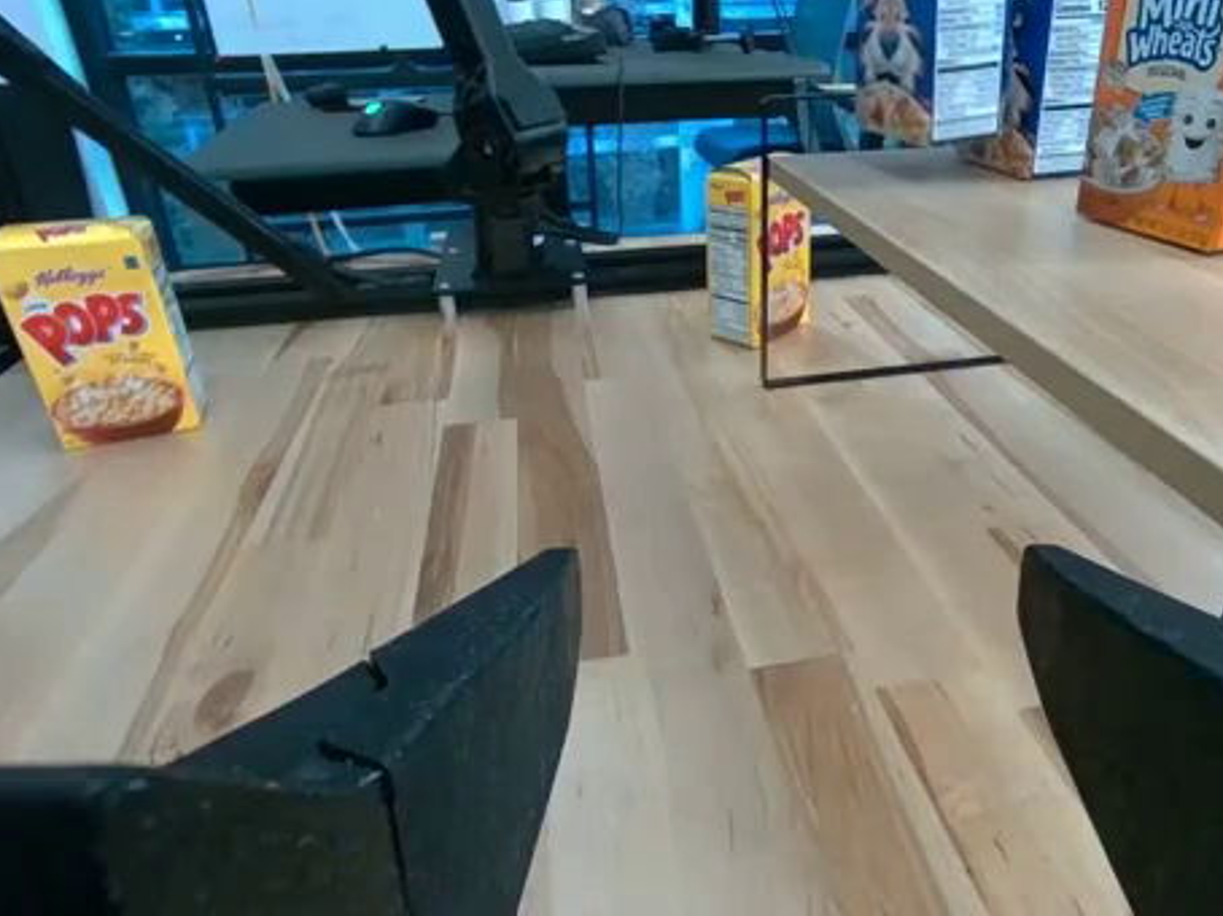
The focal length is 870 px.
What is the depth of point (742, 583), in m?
0.39
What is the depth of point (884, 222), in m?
0.37
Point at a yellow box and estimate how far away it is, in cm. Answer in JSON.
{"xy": [739, 233], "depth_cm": 60.3}
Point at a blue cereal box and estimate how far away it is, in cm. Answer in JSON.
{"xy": [930, 55], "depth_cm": 38.2}
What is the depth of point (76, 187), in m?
2.80
